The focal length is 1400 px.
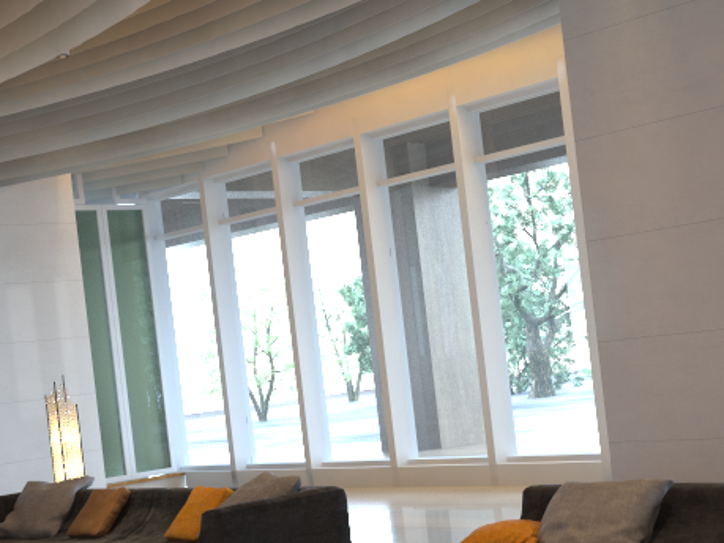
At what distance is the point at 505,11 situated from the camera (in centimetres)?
997

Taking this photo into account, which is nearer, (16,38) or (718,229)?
(718,229)

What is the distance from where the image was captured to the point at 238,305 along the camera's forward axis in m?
16.0

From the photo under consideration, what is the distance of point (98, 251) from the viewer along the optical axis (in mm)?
16508

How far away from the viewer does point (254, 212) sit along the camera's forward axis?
1557 cm

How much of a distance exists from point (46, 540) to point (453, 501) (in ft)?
11.8

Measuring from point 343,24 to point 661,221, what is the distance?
3136mm

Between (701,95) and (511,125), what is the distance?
483 centimetres

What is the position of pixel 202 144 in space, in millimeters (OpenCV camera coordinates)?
(-1714, -1372, 15573)

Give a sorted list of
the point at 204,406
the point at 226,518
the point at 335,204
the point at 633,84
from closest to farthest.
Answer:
1. the point at 226,518
2. the point at 633,84
3. the point at 335,204
4. the point at 204,406

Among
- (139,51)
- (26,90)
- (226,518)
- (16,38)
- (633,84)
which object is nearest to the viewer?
(226,518)

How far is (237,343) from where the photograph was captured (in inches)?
632

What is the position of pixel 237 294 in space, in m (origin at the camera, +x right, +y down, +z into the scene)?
(-1.39, 0.27, 16.03)

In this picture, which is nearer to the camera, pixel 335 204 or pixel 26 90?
pixel 26 90

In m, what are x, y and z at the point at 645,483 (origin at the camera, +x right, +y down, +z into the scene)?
(1.26, 0.94, 6.10)

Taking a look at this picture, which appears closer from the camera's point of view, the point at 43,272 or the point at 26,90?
the point at 26,90

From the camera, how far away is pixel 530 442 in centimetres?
1265

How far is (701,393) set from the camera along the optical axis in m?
7.96

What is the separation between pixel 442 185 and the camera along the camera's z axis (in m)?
13.4

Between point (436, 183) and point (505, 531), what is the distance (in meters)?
7.36

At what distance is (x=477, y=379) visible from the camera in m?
13.1

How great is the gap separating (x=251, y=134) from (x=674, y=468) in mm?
8112

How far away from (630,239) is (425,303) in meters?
5.46
